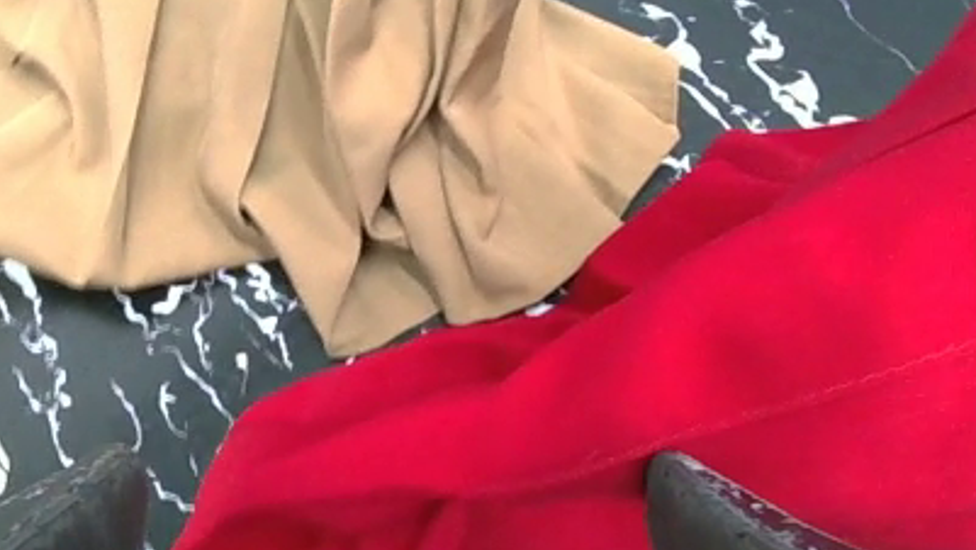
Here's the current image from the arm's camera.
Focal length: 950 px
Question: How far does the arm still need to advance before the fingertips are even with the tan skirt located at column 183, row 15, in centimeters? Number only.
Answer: 29.6

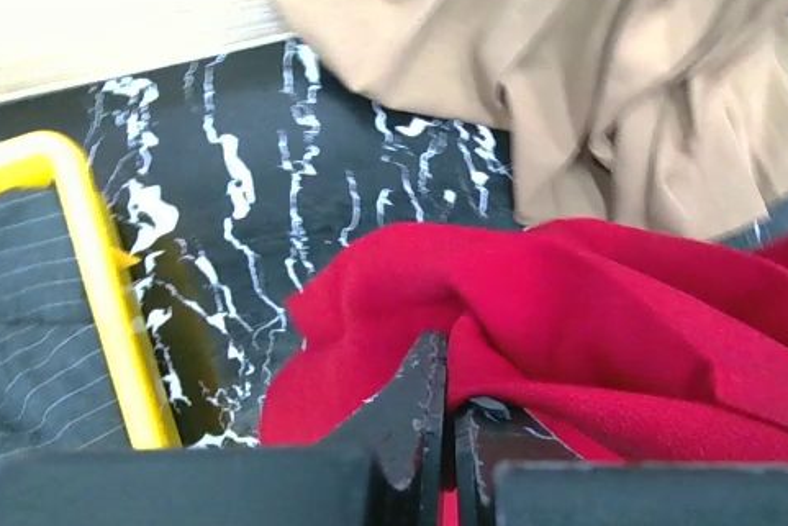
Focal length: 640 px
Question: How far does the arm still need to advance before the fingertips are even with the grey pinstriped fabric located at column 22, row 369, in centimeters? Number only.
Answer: 7.1

